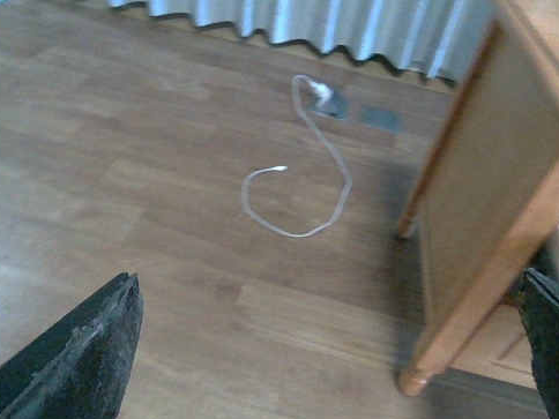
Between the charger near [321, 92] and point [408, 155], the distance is 332mm.
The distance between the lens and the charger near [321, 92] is 1397mm.
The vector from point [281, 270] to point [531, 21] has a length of 563mm.
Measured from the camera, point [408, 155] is 1268mm away.
